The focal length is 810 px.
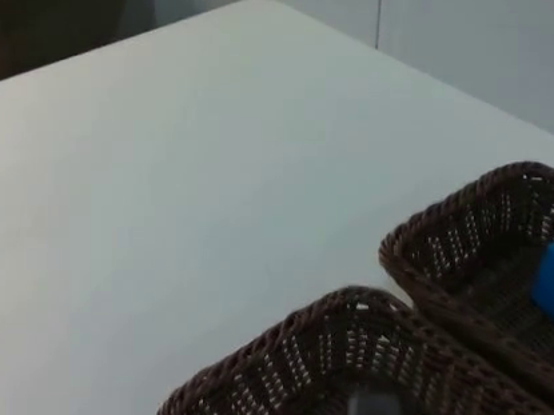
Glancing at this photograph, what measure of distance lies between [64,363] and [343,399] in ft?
0.661

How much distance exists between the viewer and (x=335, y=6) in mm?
1000

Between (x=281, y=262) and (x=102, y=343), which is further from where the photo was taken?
(x=281, y=262)

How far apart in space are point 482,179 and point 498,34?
249mm

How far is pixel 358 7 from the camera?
97.0 cm

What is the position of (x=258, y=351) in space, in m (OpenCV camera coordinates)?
(-0.012, 0.090, 0.506)

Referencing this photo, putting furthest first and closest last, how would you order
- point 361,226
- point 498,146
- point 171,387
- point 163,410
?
1. point 498,146
2. point 361,226
3. point 171,387
4. point 163,410

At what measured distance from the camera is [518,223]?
0.655m

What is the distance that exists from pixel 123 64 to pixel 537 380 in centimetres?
63.2

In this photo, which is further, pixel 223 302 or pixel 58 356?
pixel 223 302

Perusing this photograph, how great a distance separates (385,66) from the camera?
942 mm

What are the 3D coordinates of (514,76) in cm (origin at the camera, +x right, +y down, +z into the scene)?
(24.2, -13.4, 83.0)

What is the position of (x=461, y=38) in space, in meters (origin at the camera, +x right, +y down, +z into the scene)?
(0.195, -0.180, 0.865)

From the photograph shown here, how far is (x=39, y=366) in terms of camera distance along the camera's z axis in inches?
22.89

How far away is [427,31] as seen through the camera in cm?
89.8

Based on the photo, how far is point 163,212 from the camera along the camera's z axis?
0.723m

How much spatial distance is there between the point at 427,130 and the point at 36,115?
15.88 inches

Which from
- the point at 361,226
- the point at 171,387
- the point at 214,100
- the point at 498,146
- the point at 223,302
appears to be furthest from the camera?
the point at 214,100

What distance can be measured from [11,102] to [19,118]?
38 millimetres

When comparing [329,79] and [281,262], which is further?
[329,79]

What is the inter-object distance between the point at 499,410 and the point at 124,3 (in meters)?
1.134

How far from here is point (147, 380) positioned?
56.9 cm

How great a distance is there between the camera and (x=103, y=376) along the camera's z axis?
573mm
